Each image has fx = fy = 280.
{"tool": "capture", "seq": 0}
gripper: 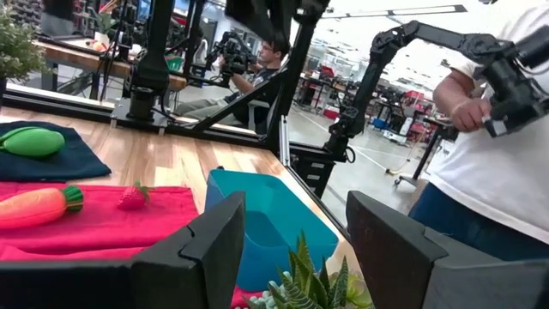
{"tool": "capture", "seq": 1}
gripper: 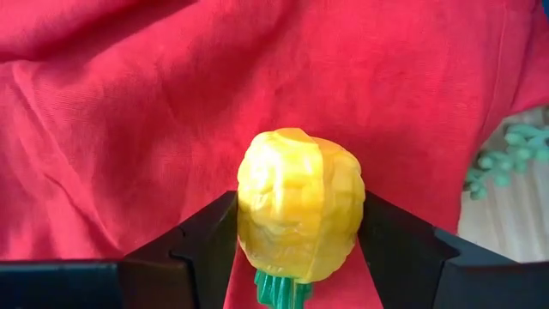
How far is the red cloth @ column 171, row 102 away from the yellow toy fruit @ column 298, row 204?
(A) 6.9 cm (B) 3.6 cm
A
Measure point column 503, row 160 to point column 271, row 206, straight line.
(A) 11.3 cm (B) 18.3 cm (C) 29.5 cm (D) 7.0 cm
A
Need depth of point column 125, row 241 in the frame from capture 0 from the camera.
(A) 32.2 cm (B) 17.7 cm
A
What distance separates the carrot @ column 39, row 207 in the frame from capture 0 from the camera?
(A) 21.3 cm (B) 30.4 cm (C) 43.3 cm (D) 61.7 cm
B
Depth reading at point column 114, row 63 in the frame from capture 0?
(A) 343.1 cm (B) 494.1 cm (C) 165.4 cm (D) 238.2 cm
C
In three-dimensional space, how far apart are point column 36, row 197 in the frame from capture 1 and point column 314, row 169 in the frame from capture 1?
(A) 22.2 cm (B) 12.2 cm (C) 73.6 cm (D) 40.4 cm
B
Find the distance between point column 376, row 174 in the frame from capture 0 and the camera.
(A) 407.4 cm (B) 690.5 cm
A
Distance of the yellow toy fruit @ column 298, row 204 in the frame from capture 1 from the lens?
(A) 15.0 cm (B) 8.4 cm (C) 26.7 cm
B
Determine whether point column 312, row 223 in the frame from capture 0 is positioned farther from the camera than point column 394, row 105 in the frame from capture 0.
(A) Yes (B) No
B
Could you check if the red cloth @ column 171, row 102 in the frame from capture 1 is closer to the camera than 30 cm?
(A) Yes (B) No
A
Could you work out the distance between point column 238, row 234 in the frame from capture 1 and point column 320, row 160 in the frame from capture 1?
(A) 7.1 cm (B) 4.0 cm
B
